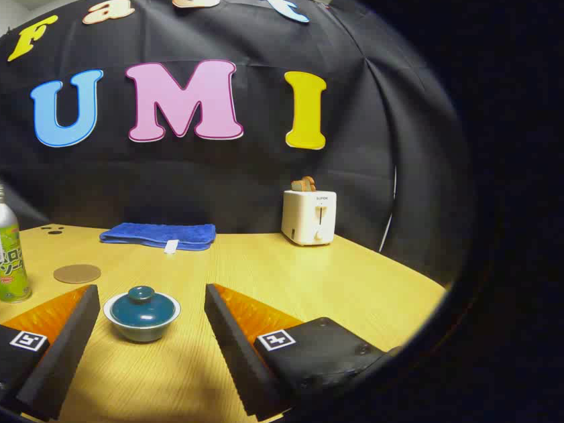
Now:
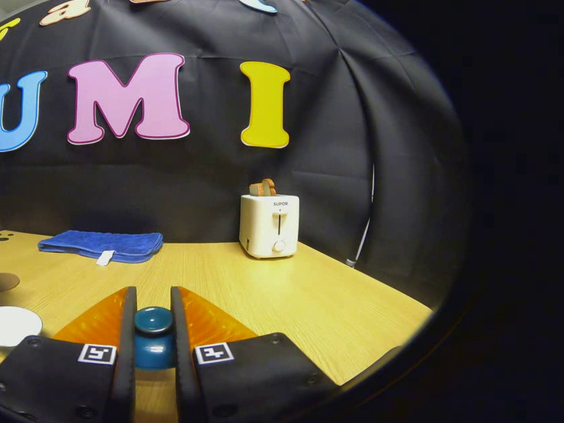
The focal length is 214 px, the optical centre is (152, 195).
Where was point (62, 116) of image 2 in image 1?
[118, 114]
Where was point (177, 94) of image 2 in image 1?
[231, 99]
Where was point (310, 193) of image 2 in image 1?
[344, 189]
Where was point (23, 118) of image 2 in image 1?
[80, 115]
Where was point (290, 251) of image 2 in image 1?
[328, 239]
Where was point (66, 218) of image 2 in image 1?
[122, 211]
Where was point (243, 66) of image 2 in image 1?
[287, 75]
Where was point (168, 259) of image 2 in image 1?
[225, 247]
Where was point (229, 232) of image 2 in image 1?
[273, 224]
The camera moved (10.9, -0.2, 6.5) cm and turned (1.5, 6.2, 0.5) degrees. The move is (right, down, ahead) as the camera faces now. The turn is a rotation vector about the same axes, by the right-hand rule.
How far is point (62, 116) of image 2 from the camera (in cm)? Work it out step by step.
Same point in image 1: (118, 114)
Lens distortion: too large to triangulate
Depth by eye ≈ 60.4 cm
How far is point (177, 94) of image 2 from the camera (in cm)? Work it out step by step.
Same point in image 1: (231, 99)
Lens distortion: too large to triangulate
Depth by eye ≈ 55.9 cm
